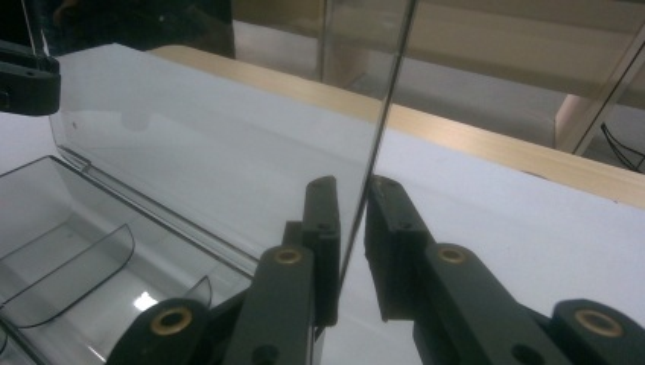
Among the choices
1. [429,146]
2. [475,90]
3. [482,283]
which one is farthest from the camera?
[475,90]

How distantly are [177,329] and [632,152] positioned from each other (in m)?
2.056

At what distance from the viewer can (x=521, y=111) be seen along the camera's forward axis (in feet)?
6.183

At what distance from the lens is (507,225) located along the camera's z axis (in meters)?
0.222

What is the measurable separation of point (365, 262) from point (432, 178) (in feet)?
0.337

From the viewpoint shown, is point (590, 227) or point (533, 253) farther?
point (590, 227)

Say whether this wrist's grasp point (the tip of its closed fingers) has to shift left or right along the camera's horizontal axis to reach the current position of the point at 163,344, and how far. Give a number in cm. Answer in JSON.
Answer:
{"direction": "left", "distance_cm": 3.4}

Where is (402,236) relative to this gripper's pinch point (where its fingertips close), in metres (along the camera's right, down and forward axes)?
(0.010, 0.004, -0.035)

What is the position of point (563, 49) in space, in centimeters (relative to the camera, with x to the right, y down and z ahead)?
(90.1, -50.0, 121.7)

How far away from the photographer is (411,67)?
2330 mm

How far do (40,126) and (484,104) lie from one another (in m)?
2.094

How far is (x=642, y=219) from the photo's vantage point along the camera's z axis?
0.771ft

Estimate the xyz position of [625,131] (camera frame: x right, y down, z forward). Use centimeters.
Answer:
(146.1, -25.1, 157.1)

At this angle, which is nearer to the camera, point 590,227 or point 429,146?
point 590,227

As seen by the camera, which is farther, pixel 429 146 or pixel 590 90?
pixel 590 90

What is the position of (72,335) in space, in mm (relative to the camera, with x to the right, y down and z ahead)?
(-115, 70, 151)

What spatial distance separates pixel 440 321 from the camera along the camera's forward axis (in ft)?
0.208

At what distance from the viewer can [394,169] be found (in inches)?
10.41

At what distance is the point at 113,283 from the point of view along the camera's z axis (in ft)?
0.562

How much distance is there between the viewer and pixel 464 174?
0.265 meters

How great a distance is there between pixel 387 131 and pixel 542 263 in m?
0.165

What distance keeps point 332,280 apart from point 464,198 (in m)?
0.194

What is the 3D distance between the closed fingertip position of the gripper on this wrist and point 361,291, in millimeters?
83

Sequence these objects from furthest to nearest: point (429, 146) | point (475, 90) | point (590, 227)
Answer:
point (475, 90) > point (429, 146) > point (590, 227)

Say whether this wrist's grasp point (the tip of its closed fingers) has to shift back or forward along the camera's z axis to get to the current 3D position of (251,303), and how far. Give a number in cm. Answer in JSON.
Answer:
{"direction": "back", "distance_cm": 5.5}

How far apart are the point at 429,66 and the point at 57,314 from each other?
2549 mm

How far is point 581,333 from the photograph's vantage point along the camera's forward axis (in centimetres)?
5.3
